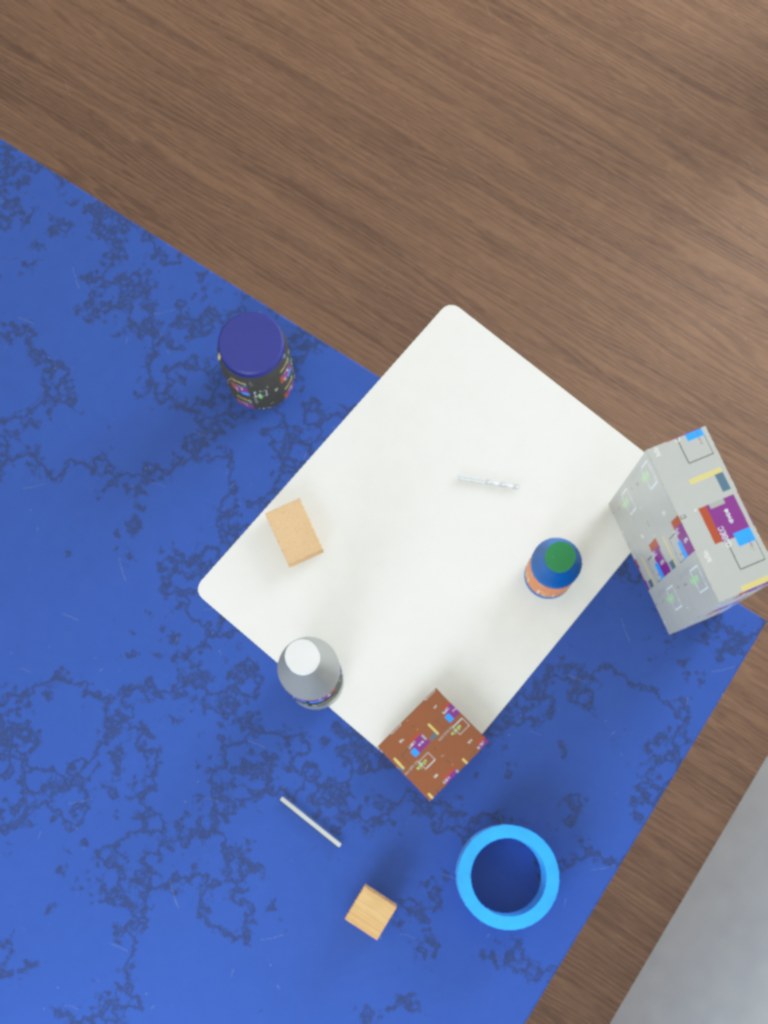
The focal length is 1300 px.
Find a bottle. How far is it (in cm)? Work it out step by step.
Pixel: (311, 672)
Edge pixels: (282, 684), (339, 662)
Span in the image = √((339 − 282)² + (684 − 662)²) = 61 px
Real span ≈ 5.8 cm
Depth = focal length × real span ÷ span in the image = 1300 × 5.8 ÷ 61 = 123.6 cm
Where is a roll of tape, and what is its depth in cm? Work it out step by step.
Pixel: (544, 890)
Edge pixels: (507, 825), (507, 929)
Span in the image = 929 − 825 = 104 px
Real span ≈ 10.0 cm
Depth = focal length × real span ÷ span in the image = 1300 × 10.0 ÷ 104 = 125.0 cm
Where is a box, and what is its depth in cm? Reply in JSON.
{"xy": [689, 531], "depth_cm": 120.3}
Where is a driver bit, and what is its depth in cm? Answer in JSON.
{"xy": [310, 821], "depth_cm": 135.3}
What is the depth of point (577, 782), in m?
1.368
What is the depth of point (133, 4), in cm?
231.0
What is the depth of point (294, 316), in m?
2.176
